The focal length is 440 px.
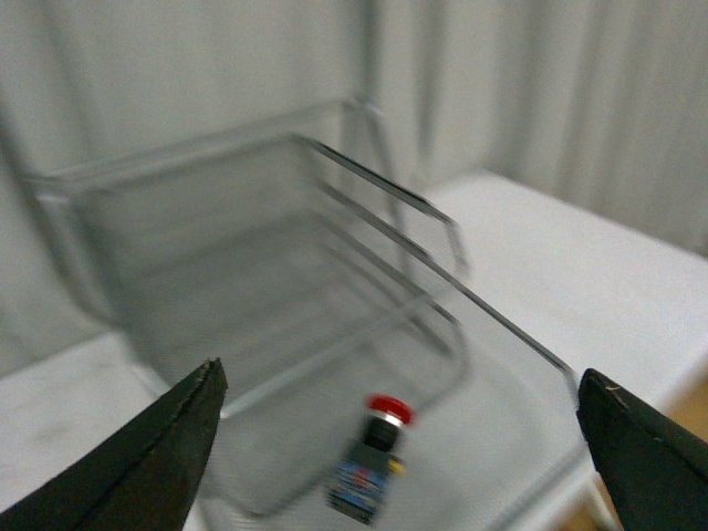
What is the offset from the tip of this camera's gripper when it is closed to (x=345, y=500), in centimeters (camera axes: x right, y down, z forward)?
(-1.4, 12.5, 17.9)

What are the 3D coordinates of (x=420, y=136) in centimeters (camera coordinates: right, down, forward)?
(10.5, -21.2, 69.1)

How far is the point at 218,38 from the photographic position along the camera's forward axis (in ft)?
1.523

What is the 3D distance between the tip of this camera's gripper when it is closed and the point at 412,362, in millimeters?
377

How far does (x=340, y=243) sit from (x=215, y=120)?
22.4 cm

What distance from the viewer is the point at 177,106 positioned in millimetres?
470

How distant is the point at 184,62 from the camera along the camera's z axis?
455 mm

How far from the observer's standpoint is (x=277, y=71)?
0.519 m

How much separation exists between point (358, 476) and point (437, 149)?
0.568 meters

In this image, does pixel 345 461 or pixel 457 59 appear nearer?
pixel 345 461

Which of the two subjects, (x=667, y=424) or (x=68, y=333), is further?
(x=68, y=333)

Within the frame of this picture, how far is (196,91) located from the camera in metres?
0.474

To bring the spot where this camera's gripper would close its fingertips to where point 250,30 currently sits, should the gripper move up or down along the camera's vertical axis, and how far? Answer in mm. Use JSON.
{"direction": "up", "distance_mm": 286}

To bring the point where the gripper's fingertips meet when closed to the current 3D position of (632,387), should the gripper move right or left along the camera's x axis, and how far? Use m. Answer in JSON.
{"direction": "right", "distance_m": 0.276}

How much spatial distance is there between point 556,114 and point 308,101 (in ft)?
1.597

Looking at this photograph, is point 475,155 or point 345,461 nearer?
point 345,461

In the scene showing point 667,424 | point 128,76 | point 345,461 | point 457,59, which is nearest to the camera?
point 667,424

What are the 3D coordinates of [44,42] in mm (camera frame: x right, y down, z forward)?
(-271, -201, 384)

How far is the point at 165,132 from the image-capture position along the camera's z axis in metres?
0.474

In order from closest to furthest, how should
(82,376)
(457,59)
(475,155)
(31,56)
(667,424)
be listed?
(667,424), (31,56), (82,376), (457,59), (475,155)

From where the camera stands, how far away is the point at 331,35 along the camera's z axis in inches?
21.11

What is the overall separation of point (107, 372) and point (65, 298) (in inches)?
3.82

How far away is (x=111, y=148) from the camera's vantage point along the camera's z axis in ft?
1.489

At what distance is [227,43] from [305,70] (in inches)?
4.00

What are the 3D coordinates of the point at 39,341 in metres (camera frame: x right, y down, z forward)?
(-0.367, 0.081, 0.510)

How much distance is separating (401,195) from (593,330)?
29.1 centimetres

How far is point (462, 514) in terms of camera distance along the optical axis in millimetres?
349
